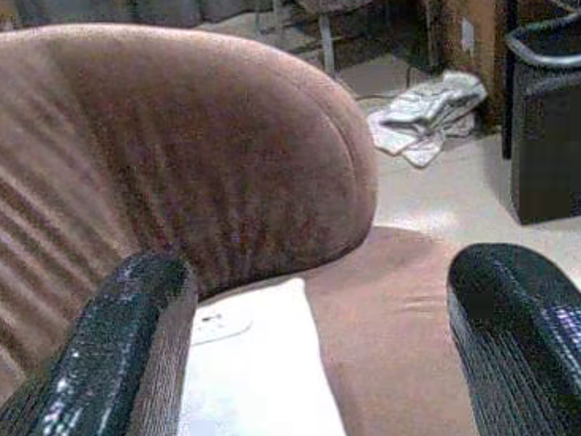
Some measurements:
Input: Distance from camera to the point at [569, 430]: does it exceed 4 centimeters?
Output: Yes.
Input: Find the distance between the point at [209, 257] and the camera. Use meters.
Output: Roughly 0.755 meters.
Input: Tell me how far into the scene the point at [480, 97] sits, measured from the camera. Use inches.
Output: Roughly 64.7 inches.
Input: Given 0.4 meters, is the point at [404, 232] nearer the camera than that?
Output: No.
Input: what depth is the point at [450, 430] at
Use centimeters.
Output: Roughly 54.4 centimeters.
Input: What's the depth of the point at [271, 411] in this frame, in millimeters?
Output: Roughly 447 millimeters.
